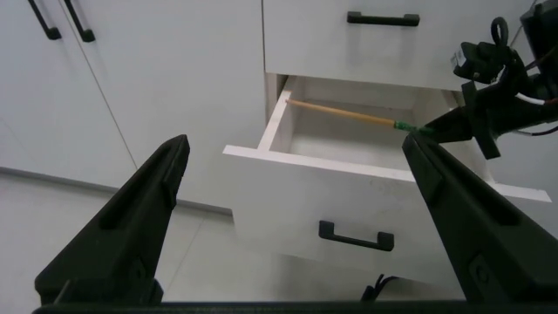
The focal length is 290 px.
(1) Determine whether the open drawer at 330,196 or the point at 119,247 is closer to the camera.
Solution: the point at 119,247
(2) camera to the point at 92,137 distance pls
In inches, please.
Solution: 29.3in
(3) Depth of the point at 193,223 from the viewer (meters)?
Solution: 0.879m
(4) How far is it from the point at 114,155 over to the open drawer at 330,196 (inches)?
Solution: 25.6in
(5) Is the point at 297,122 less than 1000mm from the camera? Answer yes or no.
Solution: yes
